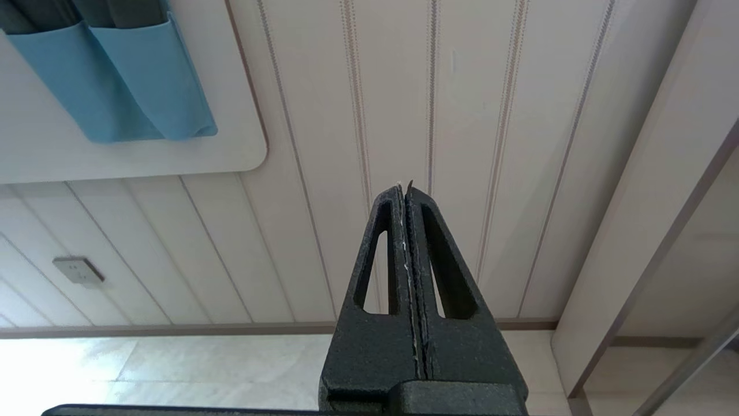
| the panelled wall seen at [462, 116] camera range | 665mm. |
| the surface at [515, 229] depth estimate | 834mm. |
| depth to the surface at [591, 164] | 724mm. |
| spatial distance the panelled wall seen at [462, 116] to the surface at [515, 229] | 312mm. |
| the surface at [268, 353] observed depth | 1060mm. |
